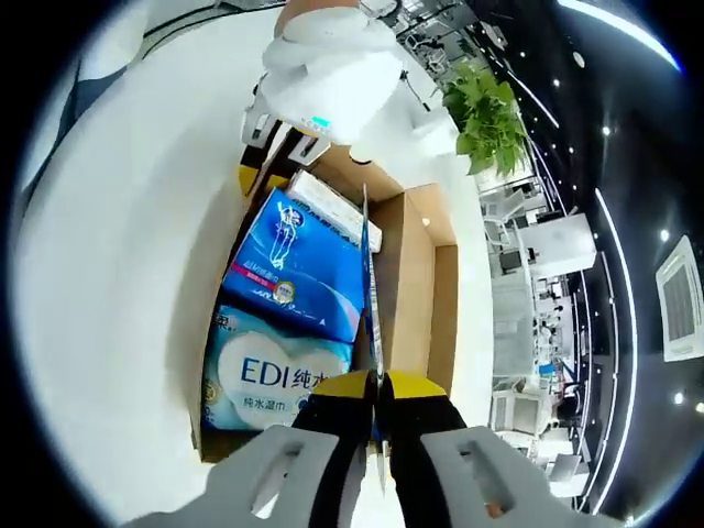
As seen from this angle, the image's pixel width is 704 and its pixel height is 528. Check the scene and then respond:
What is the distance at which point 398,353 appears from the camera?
219 millimetres

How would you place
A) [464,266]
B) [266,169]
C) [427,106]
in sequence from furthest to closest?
[427,106] > [464,266] > [266,169]

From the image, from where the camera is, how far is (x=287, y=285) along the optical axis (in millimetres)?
177

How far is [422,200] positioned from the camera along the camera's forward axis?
29.7cm

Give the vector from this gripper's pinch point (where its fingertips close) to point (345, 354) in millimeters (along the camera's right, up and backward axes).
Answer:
(-30, -25, -80)

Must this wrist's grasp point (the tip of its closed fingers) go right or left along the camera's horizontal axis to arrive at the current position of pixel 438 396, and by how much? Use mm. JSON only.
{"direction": "right", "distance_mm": 19}

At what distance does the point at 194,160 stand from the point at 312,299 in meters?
0.202

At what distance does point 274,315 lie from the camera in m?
0.171

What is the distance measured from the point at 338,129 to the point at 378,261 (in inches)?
6.52

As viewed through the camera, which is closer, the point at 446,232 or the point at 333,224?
the point at 333,224

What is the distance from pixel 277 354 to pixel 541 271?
16.578 ft

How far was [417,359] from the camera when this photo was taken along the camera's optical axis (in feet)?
0.898

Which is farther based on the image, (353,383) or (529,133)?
(529,133)

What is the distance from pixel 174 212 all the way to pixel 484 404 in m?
0.927

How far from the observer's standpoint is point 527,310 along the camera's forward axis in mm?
932

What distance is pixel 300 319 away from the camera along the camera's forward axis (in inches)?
7.16

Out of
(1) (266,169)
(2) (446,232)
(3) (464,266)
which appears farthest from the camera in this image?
(3) (464,266)

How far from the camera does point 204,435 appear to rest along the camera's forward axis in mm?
108

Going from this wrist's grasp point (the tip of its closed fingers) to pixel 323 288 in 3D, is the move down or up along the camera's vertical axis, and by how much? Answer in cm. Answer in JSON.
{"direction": "up", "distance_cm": 3.9}

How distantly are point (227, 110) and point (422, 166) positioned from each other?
1.686 ft

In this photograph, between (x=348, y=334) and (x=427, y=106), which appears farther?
(x=427, y=106)

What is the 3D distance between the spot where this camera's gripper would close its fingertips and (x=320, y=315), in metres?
0.084

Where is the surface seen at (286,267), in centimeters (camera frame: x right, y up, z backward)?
(-6.3, 0.1, -17.9)

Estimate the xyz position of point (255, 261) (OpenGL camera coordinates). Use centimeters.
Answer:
(-8.2, 0.6, -16.1)

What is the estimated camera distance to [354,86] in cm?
9.8

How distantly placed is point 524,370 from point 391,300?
1.015 meters

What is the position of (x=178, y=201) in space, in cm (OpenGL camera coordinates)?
(-18.3, 6.7, -16.6)
